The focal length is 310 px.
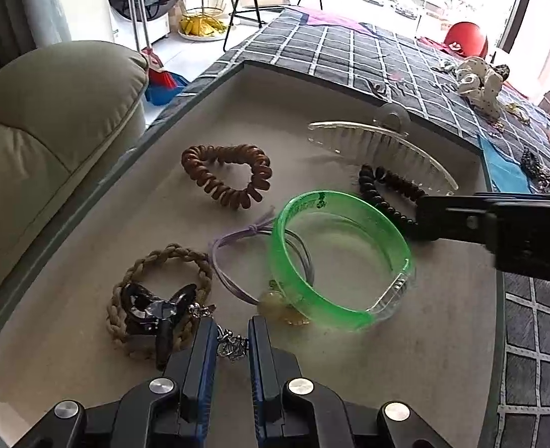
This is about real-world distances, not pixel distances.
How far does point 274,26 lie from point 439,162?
332 mm

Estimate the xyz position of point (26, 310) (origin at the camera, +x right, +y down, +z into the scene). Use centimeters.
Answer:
(-10.9, 3.7, 10.2)

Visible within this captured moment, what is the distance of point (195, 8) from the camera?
1674 millimetres

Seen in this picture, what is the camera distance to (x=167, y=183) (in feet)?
0.581

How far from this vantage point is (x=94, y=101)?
1.232 feet

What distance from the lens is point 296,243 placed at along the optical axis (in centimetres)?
16.5

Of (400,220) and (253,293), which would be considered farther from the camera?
(400,220)

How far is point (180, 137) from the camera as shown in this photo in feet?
0.607

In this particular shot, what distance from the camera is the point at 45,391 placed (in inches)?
3.87

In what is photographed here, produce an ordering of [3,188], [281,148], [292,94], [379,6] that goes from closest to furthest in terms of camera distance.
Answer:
[281,148], [292,94], [3,188], [379,6]

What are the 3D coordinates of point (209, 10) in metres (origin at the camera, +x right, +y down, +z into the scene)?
(-0.375, -1.421, 1.679)

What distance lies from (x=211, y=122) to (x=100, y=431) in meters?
0.200

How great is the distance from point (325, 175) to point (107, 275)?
0.476 ft

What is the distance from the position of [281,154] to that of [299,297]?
112 mm

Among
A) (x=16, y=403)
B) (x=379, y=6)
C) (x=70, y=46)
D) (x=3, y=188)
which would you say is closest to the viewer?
(x=16, y=403)

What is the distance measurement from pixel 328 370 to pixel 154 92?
1.301m

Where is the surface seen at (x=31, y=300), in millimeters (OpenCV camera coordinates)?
(-107, 33, 104)

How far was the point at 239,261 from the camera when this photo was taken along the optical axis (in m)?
0.155

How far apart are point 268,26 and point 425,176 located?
13.72 inches

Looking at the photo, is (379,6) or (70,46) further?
(379,6)

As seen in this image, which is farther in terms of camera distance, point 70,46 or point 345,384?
point 70,46

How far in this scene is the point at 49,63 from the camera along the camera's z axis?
391mm

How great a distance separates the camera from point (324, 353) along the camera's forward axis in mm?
133
